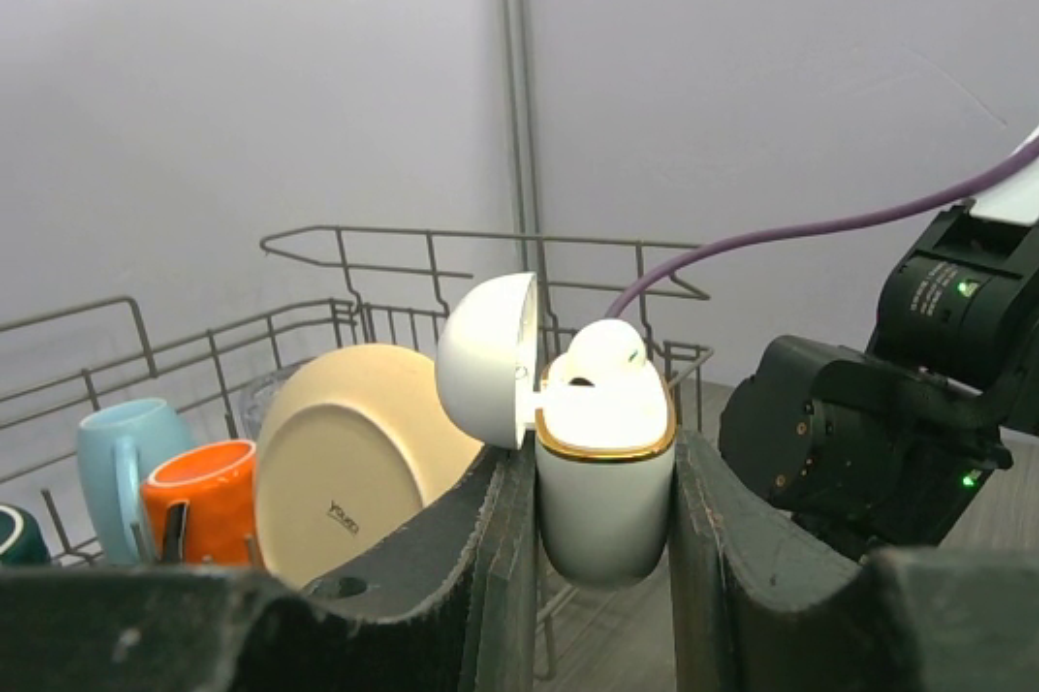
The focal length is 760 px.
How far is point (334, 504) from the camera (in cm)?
41.0
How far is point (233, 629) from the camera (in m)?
0.03
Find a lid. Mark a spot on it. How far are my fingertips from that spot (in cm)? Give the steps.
Where the fingertips would meet: at (605, 442), depth ≈ 14.9 cm
Lid: at (489, 344), depth ≈ 11.8 cm
Forward = object depth - fingertip depth = 11.8 - 14.9 = -3.1 cm
Right of the fingertips ≈ -1.7 cm
Down from the fingertips ≈ -1.9 cm
Distance = √(forward² + right² + down²) = √((-3.1)² + (-1.7)² + (-1.9)²) = 4.0 cm
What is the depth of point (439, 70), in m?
0.90
